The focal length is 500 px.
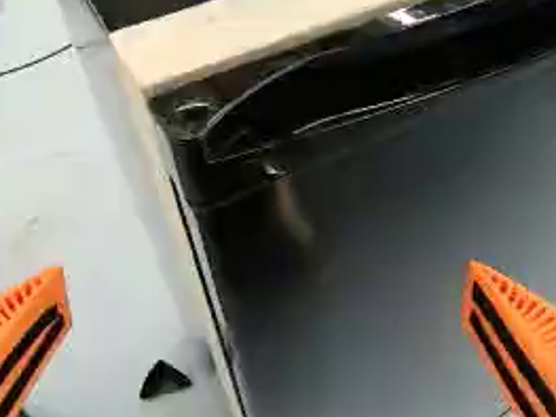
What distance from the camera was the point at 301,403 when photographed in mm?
367

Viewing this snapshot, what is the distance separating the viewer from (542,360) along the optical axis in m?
0.136

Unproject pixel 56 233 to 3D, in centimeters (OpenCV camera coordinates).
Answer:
(-51.2, 5.6, 115.4)

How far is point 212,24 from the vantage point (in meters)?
0.208

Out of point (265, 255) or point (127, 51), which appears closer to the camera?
point (127, 51)

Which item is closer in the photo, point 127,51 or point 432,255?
point 127,51

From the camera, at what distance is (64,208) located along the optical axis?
120.5cm

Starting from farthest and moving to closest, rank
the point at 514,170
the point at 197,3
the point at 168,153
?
the point at 514,170 → the point at 197,3 → the point at 168,153

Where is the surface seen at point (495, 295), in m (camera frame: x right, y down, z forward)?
(0.068, 0.027, 0.163)

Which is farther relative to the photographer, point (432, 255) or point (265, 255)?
point (432, 255)

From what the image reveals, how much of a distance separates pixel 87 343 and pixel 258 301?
827 millimetres

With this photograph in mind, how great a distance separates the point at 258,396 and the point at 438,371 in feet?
0.719

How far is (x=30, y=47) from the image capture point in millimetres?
1728

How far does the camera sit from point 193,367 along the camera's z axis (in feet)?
3.036

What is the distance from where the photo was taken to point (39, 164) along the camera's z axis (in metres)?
1.320

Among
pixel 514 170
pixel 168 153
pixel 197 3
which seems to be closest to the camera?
pixel 168 153

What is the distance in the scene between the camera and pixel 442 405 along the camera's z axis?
1.874ft

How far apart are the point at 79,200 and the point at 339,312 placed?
41.78 inches

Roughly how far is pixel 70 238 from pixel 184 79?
105.8 centimetres

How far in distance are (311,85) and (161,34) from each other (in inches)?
2.72

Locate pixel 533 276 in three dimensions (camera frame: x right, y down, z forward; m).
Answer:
(0.214, 0.055, 0.435)

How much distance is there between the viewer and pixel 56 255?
1.113m

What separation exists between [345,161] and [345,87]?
0.102 feet
